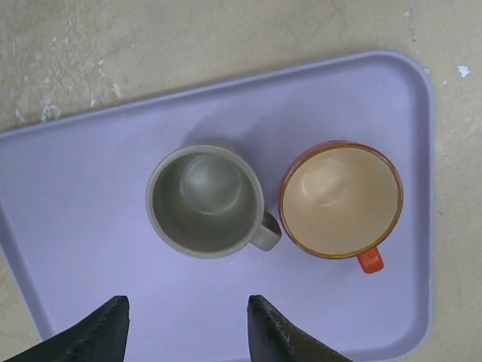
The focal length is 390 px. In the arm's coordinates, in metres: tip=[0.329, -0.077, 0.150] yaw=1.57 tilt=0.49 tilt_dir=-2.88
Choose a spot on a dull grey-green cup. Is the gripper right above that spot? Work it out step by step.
Dull grey-green cup: at (207, 211)
Spot straight below the gripper: (219, 214)
Error right in the image ≈ -0.008 m
Error up in the image ≈ 0.000 m
Image right, in the arm's axes = (cos(yaw), sin(yaw)) = (cos(1.57), sin(1.57)) = (0.001, 1.000)
Image up, in the arm's axes = (-sin(yaw), cos(yaw)) = (-1.000, 0.001)
Move = error right · image right + error up · image up = -0.008 · (0.001, 1.000) + 0.000 · (-1.000, 0.001) = (0.000, -0.008) m
New position = tip + move = (0.329, -0.077) + (0.000, -0.008) = (0.329, -0.085) m
Distance to move = √(0.000² + (-0.008)²) = 0.008 m
Lined up (within 0.02 m)? 0.008 < 0.02, so yes
